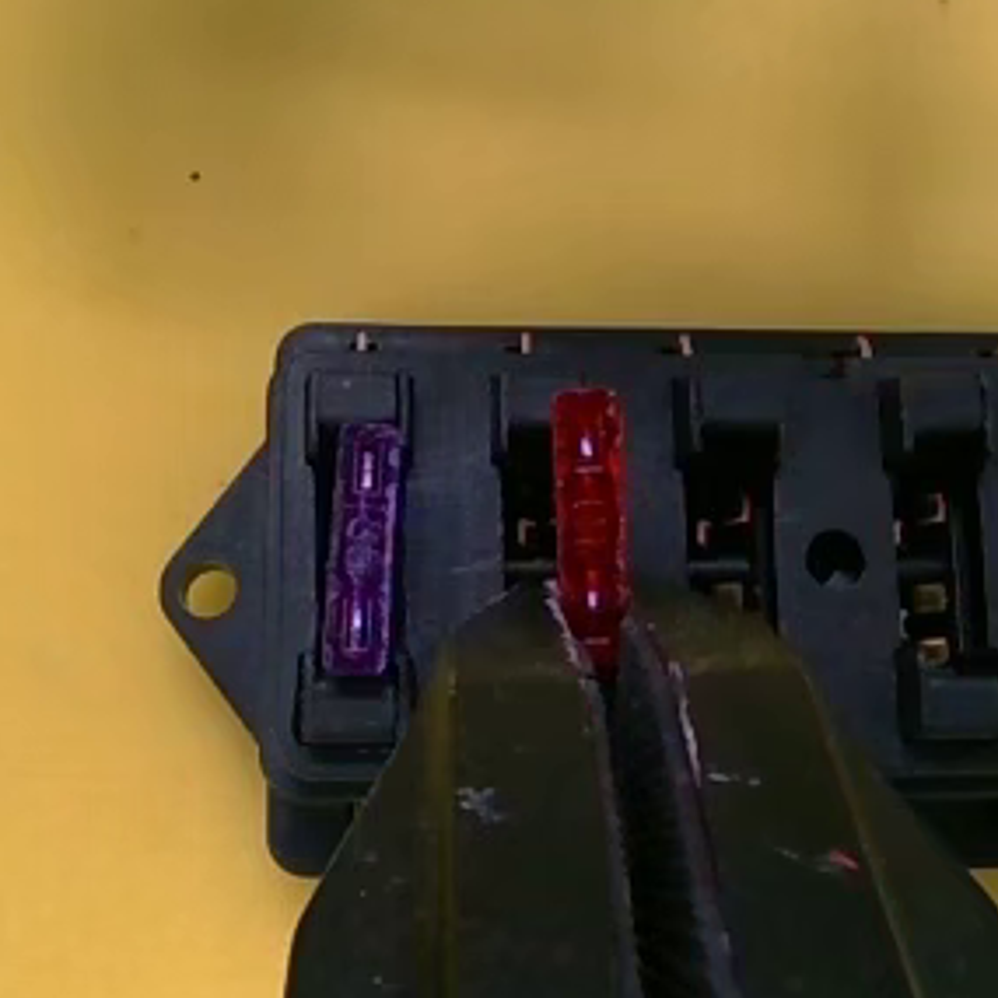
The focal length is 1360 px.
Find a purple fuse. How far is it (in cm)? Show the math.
Position in the image: (369, 470)
Opposite edges: (353, 675), (368, 423)
Span in the image = √((368 - 353)² + (675 - 423)²) = 252 px
True span ≈ 2.0 cm
Depth = focal length · true span / span in the image = 1360 · 2.0 / 252 = 10.8 cm
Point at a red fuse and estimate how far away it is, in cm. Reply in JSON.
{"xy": [586, 418], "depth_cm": 10.5}
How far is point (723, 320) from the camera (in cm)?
13.4
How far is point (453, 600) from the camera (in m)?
0.11
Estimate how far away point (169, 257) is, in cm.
13.3
